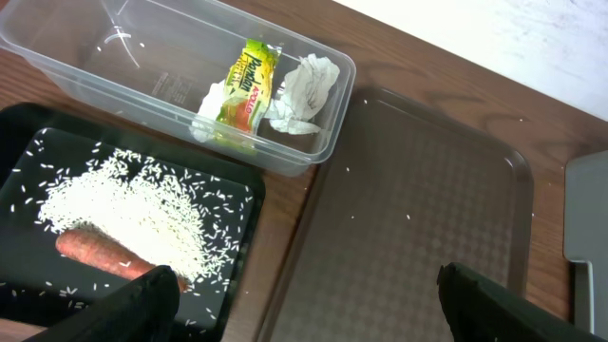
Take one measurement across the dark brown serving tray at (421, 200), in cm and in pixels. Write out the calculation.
Actual span ≈ 30.5 cm
Edges: (306, 209), (524, 288)
Span in the image = √((524 - 306)² + (288 - 209)²) = 232 px
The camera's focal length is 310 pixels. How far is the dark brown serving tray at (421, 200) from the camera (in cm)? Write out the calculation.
Distance = focal length × actual span / span in the image = 310 × 30.5 / 232 = 40.8 cm
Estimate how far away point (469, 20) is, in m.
0.447
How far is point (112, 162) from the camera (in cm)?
34.4
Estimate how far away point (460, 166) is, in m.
0.438
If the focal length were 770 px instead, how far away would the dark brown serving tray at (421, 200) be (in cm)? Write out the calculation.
Distance = focal length × actual span / span in the image = 770 × 30.5 / 232 = 101.2 cm
